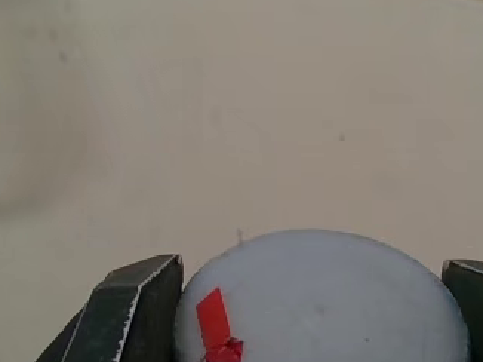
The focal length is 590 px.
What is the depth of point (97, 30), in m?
0.196
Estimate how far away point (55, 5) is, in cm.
20.0
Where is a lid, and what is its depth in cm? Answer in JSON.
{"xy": [323, 349], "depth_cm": 8.3}
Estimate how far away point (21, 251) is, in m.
0.147
